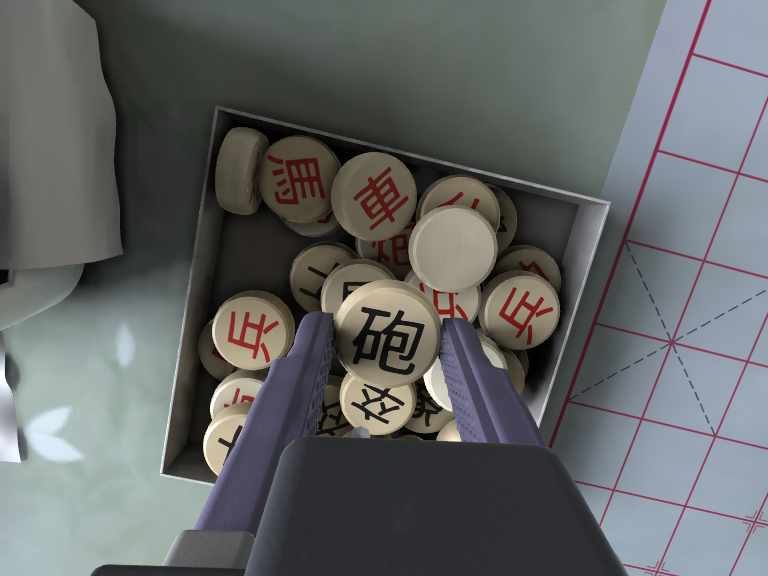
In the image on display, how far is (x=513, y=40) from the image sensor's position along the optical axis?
0.728ft

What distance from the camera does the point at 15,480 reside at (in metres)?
0.26

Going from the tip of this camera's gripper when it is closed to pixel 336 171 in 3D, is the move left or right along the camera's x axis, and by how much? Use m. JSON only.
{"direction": "left", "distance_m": 0.023}

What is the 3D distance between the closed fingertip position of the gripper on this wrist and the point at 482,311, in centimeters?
7.0

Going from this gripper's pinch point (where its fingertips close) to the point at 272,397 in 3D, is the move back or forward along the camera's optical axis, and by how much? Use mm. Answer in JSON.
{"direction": "back", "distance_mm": 59}

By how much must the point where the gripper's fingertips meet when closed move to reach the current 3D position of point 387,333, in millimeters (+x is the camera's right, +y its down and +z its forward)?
(0, -2, -12)

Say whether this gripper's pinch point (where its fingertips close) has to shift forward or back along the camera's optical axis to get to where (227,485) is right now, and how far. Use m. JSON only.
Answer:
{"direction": "back", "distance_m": 0.086}

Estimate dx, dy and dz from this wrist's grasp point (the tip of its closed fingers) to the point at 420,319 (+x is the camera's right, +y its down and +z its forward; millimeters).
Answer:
(12, -7, -12)

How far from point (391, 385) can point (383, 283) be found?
3.8 centimetres

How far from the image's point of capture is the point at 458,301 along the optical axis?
21.5cm

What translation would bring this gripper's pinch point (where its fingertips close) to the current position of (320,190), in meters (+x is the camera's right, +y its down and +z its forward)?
(-0.031, -0.063, 0.036)

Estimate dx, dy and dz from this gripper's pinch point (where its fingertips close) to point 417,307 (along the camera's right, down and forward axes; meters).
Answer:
(0.011, -0.011, -0.013)

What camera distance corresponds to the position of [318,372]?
0.405 ft

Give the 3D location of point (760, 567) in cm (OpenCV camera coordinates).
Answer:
(24.5, 18.2, 28.4)

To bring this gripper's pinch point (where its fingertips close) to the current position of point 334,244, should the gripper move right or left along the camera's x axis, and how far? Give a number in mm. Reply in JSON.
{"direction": "left", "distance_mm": 27}

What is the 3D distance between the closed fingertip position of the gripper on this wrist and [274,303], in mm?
74

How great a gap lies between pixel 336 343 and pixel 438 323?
3.7 centimetres

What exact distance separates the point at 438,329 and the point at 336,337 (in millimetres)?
37

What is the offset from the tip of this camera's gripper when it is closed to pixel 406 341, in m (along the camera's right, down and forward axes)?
(0.007, 0.001, -0.011)

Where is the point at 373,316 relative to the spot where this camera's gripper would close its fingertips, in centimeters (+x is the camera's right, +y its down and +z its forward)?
(-0.5, -0.8, -1.3)
